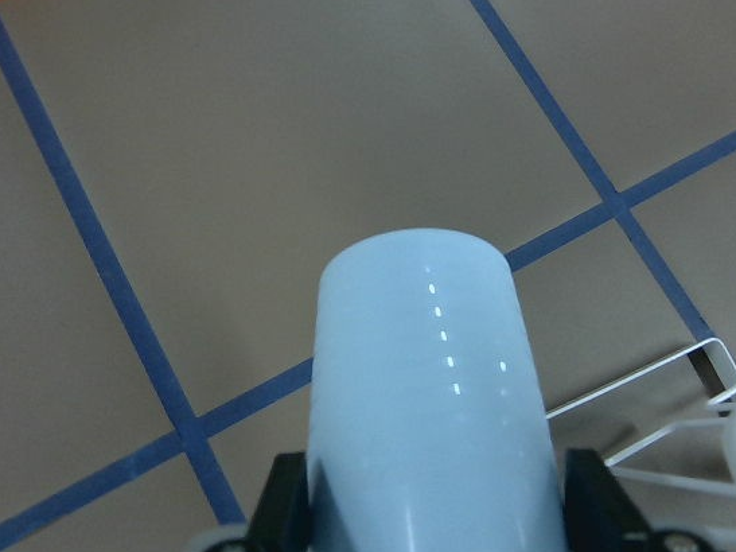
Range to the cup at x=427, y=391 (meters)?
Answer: 0.140
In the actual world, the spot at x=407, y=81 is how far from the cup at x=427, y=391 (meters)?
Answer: 0.231
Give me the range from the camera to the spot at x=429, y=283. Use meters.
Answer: 0.157
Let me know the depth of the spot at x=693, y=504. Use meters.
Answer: 0.286
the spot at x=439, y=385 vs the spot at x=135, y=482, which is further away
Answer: spot at x=135, y=482
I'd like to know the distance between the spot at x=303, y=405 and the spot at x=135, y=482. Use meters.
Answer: 0.075
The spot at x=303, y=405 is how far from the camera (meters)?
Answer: 0.282
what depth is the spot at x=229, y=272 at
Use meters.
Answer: 0.294
